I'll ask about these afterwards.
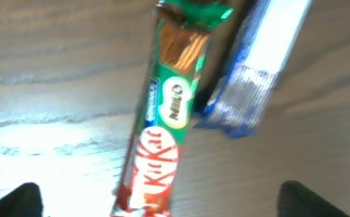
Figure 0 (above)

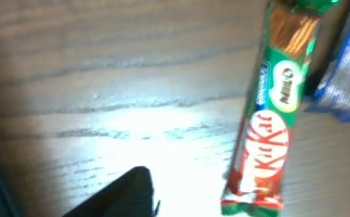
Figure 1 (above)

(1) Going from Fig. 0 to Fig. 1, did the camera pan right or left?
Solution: Left.
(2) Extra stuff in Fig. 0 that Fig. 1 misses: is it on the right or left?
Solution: Right.
